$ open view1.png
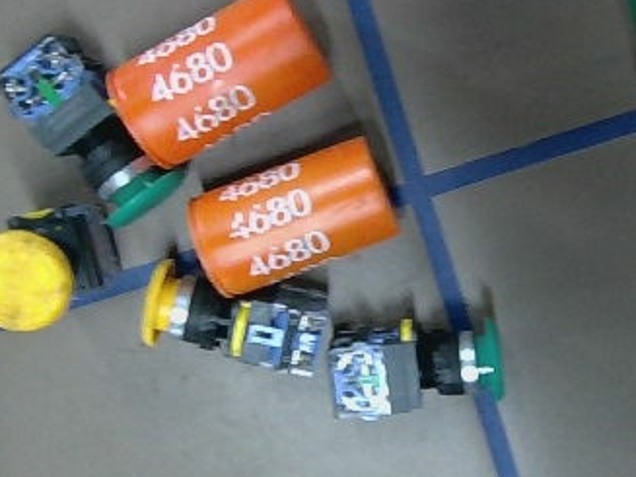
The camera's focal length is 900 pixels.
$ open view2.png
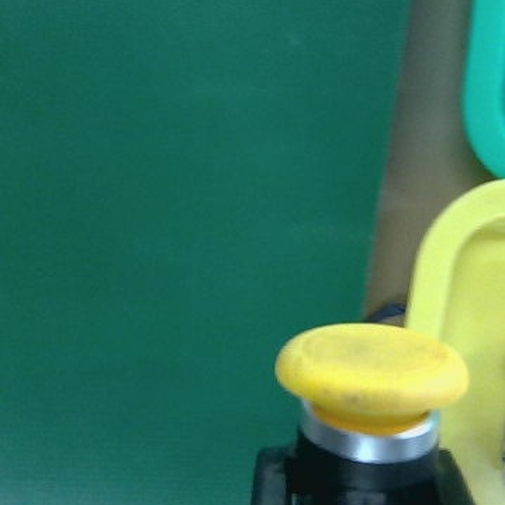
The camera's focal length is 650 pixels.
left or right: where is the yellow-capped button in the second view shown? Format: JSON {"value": "right"}
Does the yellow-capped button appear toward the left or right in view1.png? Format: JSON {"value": "left"}
